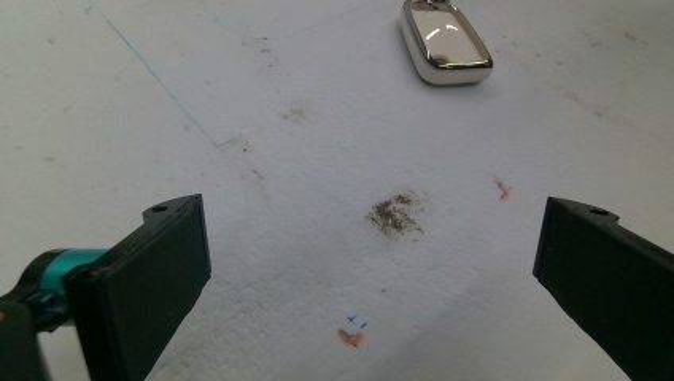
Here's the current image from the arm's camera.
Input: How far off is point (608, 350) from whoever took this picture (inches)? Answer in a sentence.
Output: Point (608, 350) is at a depth of 3 in.
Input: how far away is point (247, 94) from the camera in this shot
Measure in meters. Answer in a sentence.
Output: Looking through the camera, point (247, 94) is about 0.18 m away.
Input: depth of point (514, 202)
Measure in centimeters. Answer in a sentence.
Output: The distance from the camera to point (514, 202) is 16 cm.
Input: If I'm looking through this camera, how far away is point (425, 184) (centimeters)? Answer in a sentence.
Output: In this image, the depth of point (425, 184) is roughly 16 cm.
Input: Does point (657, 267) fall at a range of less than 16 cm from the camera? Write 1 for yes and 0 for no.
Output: 1
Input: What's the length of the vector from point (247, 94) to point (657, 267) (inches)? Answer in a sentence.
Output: Point (247, 94) and point (657, 267) sit about 7 in from each other.
